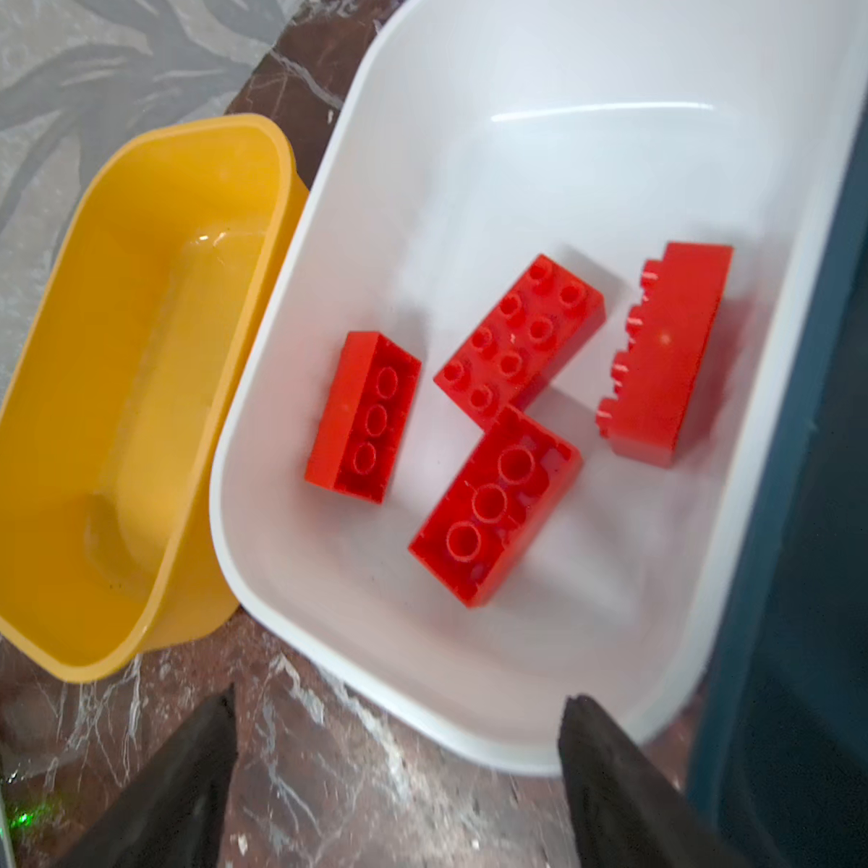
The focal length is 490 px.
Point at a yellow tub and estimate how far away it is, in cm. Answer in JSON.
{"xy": [87, 558], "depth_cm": 29.2}
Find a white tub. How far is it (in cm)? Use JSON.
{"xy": [584, 131], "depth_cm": 21.4}
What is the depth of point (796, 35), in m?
0.15
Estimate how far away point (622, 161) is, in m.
0.20
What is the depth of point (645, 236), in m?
0.19
